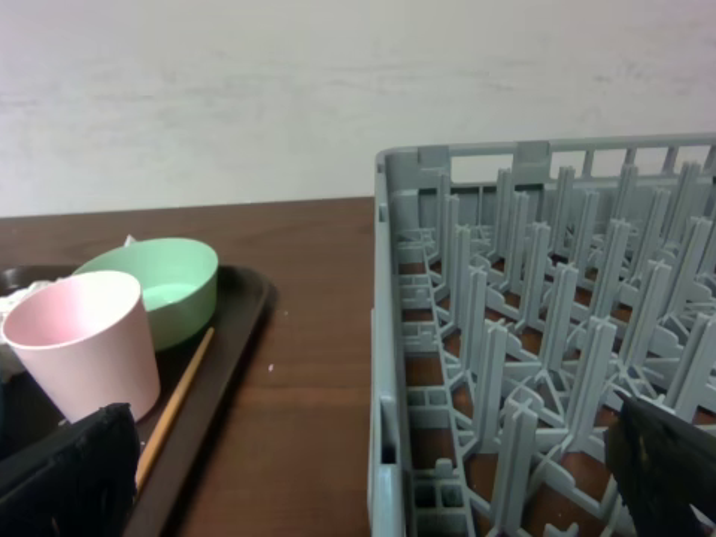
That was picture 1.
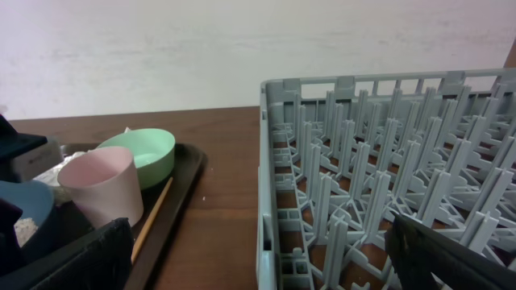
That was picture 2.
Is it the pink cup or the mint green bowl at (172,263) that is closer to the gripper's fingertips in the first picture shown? The pink cup.
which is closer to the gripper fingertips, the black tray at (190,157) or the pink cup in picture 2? The pink cup.
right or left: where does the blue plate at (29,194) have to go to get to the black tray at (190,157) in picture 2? Right.
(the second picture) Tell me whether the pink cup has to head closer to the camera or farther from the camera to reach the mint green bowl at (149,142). Farther.
